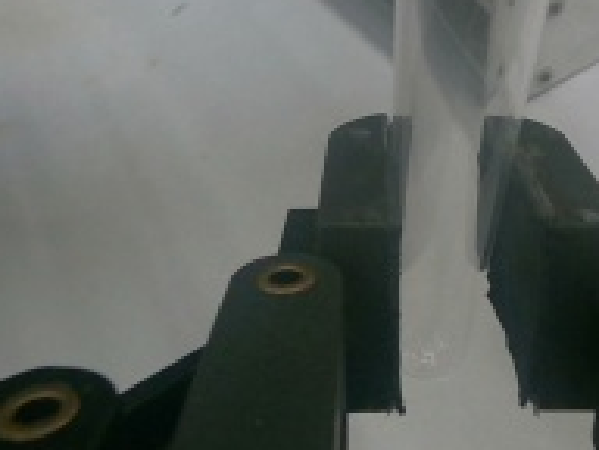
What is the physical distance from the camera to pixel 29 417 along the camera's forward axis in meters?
0.065

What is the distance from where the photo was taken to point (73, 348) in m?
0.220

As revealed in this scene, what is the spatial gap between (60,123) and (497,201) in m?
0.243

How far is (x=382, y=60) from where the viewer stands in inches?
11.05

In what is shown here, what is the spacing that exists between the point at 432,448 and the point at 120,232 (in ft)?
0.429

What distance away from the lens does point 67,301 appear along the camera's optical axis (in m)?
0.232

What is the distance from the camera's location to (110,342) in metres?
0.218

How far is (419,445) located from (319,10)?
0.206 m

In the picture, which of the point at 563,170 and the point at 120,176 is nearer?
the point at 563,170

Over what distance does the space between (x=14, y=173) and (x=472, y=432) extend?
198 mm

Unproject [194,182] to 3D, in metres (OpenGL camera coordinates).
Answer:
(-0.037, 0.016, -0.255)

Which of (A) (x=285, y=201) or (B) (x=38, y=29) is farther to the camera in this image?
(B) (x=38, y=29)

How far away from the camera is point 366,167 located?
0.291 ft

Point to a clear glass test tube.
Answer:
(475,42)

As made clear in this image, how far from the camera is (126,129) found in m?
0.280

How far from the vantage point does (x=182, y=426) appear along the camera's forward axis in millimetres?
58

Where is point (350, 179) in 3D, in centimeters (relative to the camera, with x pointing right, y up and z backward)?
(0.7, 0.6, -8.7)

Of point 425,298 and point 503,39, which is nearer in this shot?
point 503,39
